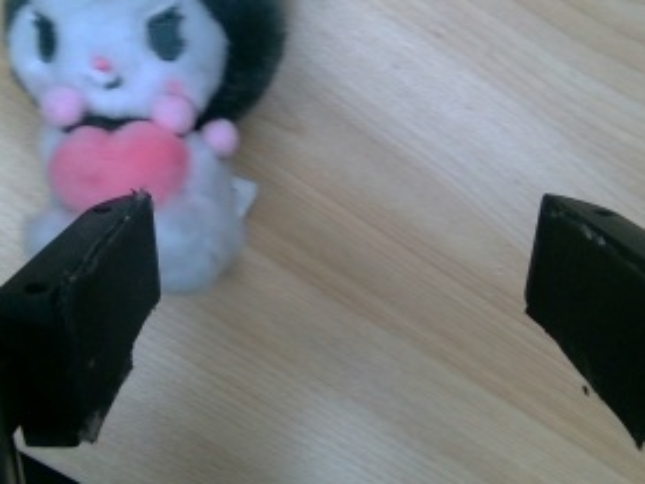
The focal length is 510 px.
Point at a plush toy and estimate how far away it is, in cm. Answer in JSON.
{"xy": [140, 75], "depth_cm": 11.9}
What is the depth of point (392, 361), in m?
0.174
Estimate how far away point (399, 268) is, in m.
0.175
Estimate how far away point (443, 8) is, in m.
0.178
